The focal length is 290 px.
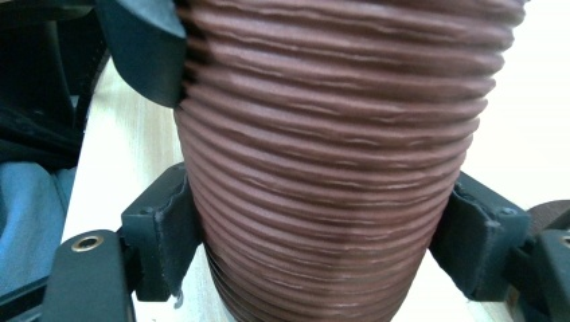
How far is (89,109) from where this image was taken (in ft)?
0.971

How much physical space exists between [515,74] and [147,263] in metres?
0.350

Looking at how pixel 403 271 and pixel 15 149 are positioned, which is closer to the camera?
pixel 403 271

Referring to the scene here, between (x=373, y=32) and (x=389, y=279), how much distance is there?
5.6 centimetres

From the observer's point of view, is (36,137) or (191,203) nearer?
(191,203)

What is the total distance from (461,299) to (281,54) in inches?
7.05

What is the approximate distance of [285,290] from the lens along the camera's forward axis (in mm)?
67

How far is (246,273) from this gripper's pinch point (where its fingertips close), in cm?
5.1

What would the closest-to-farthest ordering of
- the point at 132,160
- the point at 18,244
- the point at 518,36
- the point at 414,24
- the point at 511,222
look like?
the point at 414,24, the point at 511,222, the point at 18,244, the point at 132,160, the point at 518,36

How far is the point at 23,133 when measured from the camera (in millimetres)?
253

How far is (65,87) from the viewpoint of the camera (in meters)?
0.337

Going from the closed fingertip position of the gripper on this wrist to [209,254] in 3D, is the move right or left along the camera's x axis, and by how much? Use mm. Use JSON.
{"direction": "left", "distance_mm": 29}

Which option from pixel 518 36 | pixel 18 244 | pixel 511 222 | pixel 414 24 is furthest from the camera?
pixel 518 36

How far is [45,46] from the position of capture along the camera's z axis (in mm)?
296

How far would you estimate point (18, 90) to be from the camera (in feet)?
0.979

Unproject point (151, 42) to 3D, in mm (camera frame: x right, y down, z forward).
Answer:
(-22, -20, 48)

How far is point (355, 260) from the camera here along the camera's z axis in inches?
2.46

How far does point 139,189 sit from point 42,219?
0.073 m

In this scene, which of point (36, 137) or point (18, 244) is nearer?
point (18, 244)

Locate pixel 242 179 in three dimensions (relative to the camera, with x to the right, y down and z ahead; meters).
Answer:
(-0.008, 0.004, 0.056)

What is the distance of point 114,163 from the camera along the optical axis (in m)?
0.242

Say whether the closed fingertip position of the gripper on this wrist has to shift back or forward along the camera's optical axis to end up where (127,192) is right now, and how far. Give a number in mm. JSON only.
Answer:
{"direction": "forward", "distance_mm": 110}

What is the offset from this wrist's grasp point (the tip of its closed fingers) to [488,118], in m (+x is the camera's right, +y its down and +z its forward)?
(0.164, -0.042, 0.133)

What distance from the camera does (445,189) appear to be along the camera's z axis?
6.3 centimetres

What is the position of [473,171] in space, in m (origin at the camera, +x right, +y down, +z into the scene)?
(0.139, 0.008, 0.213)

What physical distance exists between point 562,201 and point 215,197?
0.226m

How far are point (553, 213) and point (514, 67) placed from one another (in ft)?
0.583
